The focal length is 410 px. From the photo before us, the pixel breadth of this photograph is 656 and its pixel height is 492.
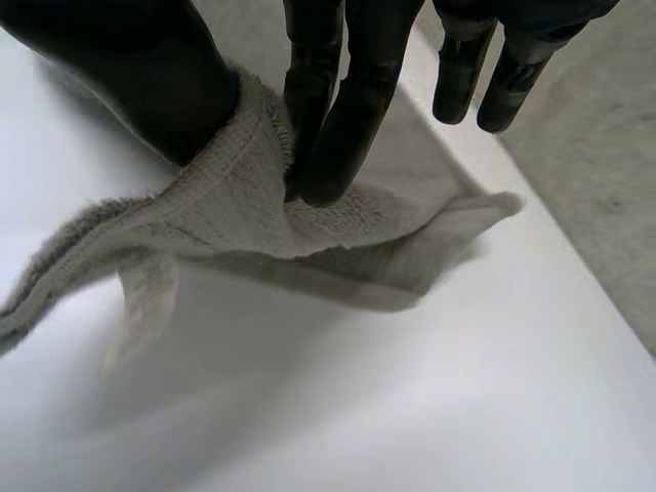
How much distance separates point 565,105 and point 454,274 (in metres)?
0.40

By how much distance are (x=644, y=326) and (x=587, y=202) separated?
0.611 ft

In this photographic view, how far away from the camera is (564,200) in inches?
24.19

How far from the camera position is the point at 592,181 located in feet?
1.92

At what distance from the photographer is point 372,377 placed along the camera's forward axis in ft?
0.91

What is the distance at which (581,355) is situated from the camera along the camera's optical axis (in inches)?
17.34

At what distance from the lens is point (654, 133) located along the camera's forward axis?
528 mm

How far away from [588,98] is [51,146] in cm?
66.3

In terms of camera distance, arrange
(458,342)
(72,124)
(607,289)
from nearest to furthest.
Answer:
(72,124), (458,342), (607,289)

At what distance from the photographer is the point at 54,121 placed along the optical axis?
25.6cm

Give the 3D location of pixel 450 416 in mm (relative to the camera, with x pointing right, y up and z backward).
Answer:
(94, -130, -299)

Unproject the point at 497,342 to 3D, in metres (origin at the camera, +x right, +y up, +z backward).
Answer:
(0.159, -0.092, -0.369)

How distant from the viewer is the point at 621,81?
1.806 ft

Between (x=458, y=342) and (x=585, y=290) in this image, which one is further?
(x=585, y=290)

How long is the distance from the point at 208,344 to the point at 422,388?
162 mm

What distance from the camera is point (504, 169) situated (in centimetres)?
62.4

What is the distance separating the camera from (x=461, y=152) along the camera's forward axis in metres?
0.56

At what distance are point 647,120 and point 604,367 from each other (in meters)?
0.33

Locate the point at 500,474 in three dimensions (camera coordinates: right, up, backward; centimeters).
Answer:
(13.2, -17.4, -30.0)

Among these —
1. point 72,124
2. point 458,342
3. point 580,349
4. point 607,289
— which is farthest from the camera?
point 607,289

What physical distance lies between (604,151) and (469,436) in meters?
0.48

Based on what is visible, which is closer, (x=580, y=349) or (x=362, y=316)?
(x=362, y=316)

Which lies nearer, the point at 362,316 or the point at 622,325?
the point at 362,316
